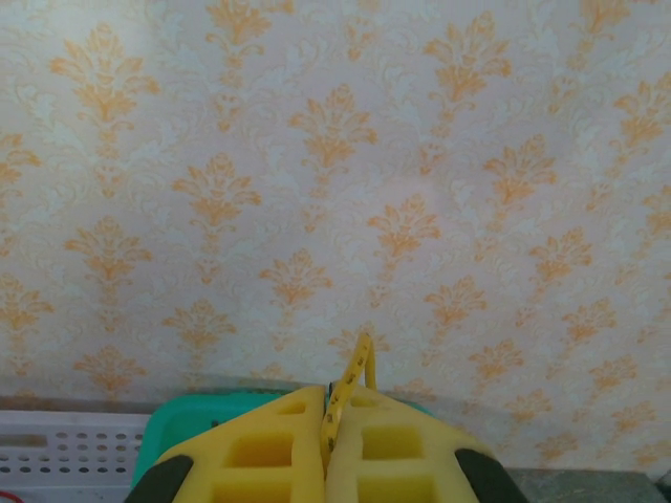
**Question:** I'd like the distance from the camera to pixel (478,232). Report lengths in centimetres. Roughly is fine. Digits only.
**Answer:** 33

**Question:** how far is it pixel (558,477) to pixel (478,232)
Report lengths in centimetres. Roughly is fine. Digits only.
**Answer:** 38

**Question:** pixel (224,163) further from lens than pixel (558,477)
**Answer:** no

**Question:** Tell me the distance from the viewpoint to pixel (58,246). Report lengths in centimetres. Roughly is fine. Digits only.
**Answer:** 30

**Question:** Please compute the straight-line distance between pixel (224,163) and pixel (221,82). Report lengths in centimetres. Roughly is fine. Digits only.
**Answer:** 5

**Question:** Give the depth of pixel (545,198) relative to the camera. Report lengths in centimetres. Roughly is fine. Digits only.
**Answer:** 32

